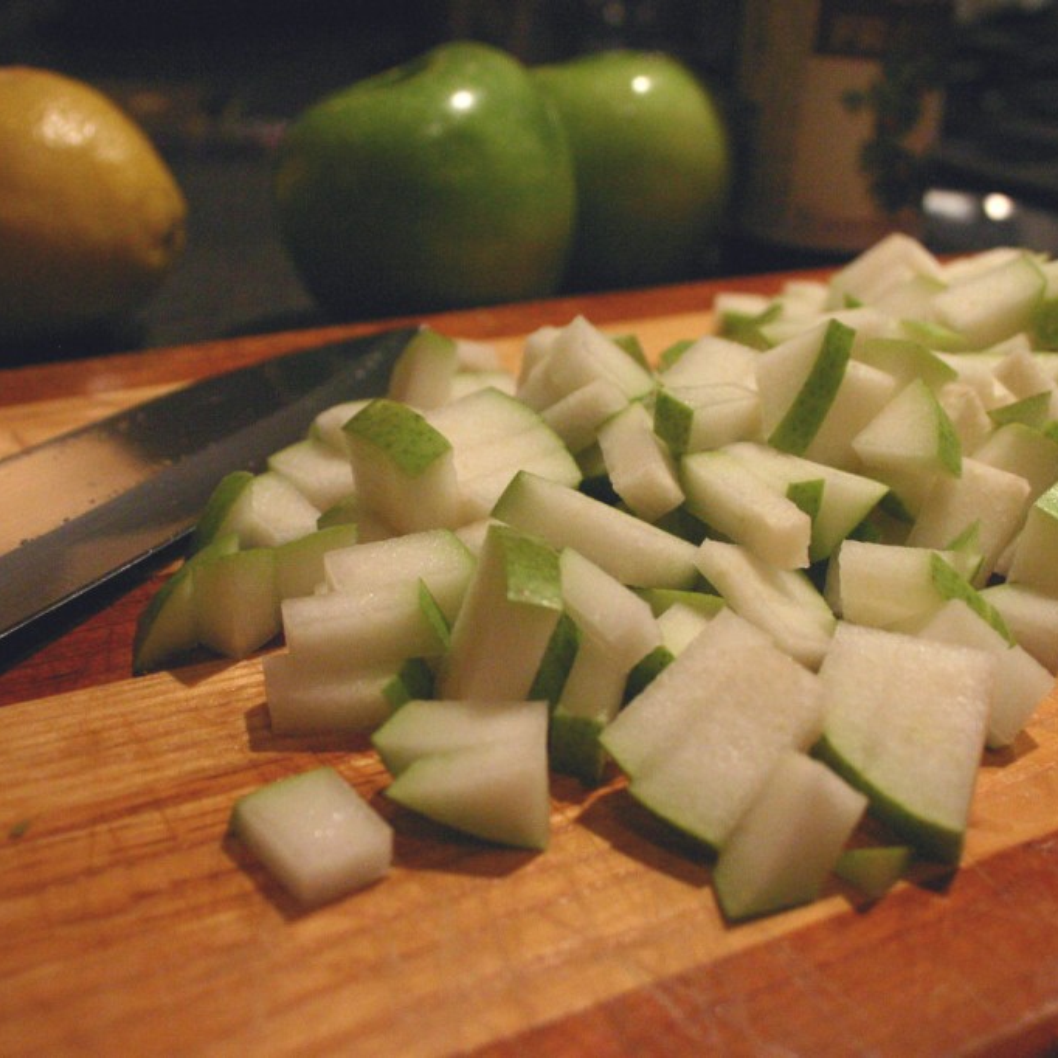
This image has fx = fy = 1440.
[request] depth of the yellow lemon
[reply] Around 31.0 centimeters
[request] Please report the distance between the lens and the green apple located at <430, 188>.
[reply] Around 34.0 centimeters
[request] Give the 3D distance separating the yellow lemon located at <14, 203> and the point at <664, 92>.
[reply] Around 16.6 centimeters
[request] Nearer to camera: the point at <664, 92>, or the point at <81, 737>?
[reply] The point at <81, 737>
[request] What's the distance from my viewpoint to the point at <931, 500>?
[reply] Around 24.4 centimeters
